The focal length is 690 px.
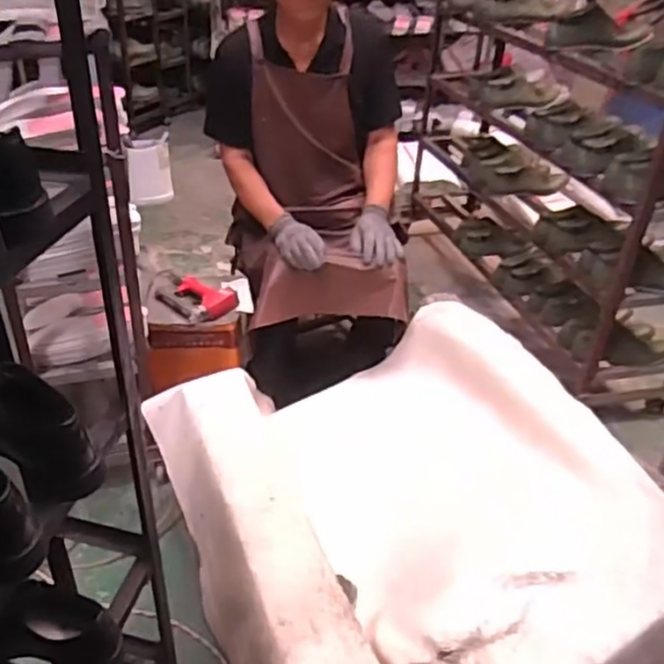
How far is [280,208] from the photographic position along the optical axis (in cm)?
174.7

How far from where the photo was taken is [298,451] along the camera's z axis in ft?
4.230

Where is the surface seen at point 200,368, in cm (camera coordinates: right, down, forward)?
(-33.4, 9.3, 169.8)

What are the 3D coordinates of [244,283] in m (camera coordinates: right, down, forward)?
(-0.229, -0.123, 1.770)

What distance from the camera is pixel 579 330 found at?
1.929 metres

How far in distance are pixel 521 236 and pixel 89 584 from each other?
1623 millimetres

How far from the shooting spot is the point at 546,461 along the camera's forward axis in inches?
52.47

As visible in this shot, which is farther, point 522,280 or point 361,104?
point 522,280

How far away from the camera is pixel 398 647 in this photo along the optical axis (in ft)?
3.340

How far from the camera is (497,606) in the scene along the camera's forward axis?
1066 mm

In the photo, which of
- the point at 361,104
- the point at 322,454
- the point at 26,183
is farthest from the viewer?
the point at 361,104

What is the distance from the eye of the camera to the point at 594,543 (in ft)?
3.893

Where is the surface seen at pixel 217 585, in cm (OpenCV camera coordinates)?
(-21.5, 47.3, 125.1)

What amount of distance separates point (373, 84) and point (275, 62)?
254 mm

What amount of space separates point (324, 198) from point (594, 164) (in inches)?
24.22

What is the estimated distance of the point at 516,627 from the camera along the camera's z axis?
1.039m

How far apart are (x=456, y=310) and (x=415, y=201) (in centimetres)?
110.2

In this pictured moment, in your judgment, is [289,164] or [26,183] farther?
[289,164]

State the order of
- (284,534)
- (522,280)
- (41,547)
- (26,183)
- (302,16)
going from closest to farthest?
(26,183) → (41,547) → (284,534) → (302,16) → (522,280)

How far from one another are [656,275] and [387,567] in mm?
1070

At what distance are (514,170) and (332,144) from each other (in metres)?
0.671

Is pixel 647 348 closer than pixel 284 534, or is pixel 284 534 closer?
pixel 284 534

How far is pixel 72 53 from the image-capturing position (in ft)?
2.102
